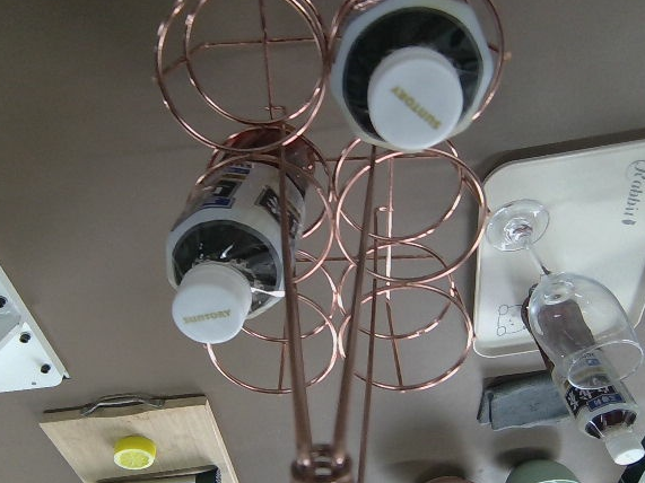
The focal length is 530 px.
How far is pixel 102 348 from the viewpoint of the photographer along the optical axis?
64.2cm

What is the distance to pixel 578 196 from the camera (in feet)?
1.80

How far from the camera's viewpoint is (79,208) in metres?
0.53

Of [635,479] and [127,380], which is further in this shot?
[635,479]

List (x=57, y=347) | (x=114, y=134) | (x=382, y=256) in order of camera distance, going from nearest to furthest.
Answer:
(x=114, y=134) → (x=382, y=256) → (x=57, y=347)

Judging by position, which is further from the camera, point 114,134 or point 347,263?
point 347,263

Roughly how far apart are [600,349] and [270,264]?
355 millimetres

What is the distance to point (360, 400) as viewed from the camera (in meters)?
0.73

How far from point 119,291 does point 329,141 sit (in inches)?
11.68

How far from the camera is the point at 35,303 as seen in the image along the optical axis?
594 millimetres

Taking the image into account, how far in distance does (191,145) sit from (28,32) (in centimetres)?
15.6

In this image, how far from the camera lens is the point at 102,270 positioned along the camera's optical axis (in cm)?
57.2

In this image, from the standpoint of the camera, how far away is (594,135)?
509 millimetres

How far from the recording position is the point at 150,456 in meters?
0.72

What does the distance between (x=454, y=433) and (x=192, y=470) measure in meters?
0.40

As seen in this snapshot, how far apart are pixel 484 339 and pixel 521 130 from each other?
285mm

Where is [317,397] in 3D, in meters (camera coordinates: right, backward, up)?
(-0.006, -0.724, -0.217)

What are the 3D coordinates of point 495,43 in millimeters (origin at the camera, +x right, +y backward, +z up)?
(146, -452, 168)

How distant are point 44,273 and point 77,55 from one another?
0.25 metres

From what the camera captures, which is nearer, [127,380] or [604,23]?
[604,23]

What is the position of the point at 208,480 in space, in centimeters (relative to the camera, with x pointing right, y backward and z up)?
(-17.0, -77.4, -35.7)

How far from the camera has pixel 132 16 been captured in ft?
1.39

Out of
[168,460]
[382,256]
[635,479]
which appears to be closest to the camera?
[382,256]
